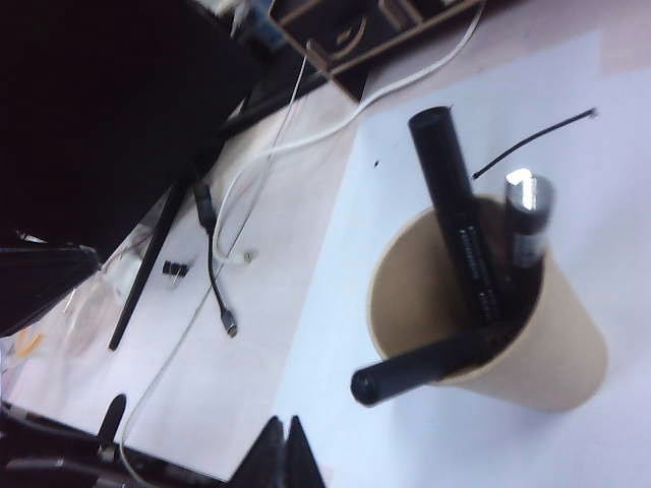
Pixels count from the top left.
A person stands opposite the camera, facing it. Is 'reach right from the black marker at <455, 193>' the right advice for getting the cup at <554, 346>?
No
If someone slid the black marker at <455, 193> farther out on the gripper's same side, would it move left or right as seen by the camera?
Right
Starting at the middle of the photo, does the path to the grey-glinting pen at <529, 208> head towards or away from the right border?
Towards
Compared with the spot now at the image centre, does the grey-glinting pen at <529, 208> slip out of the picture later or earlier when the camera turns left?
Earlier
